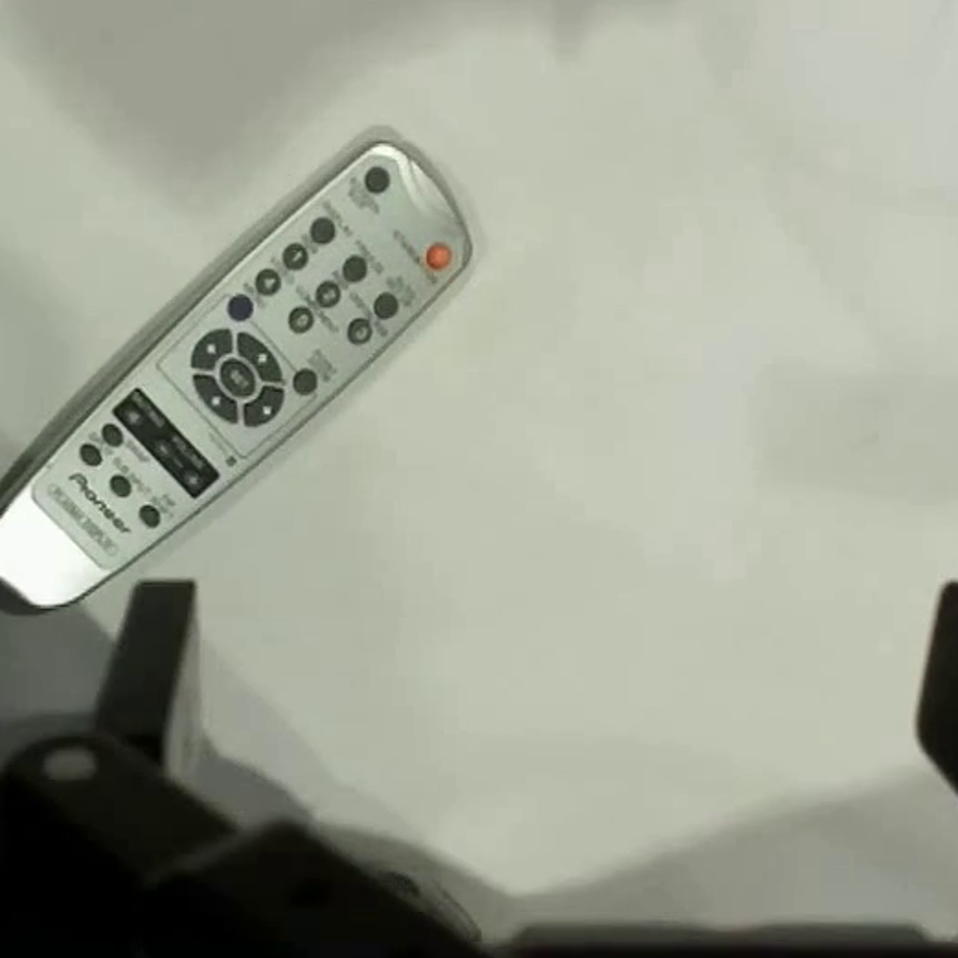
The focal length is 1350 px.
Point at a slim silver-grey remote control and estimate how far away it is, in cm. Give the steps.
Location: (254, 353)
Edges: (157, 320), (273, 453)
Span in the image = √((273 − 157)² + (453 − 320)²) = 176 px
Actual span ≈ 4.9 cm
Distance = focal length × actual span ÷ span in the image = 1350 × 4.9 ÷ 176 = 37.6 cm
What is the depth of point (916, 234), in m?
0.417
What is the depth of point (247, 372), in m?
0.374
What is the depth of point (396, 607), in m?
0.415
